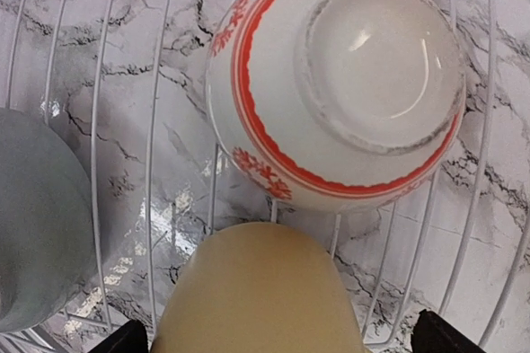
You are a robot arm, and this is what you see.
Operator: Which half of the picture (right or left) would you mask so that the part of the dish rack near (36, 340) stays visible?
Robot: right
Operator: Which half of the photo should I crop off to keep the part of the dish rack near (36, 340), left or right?
Robot: right
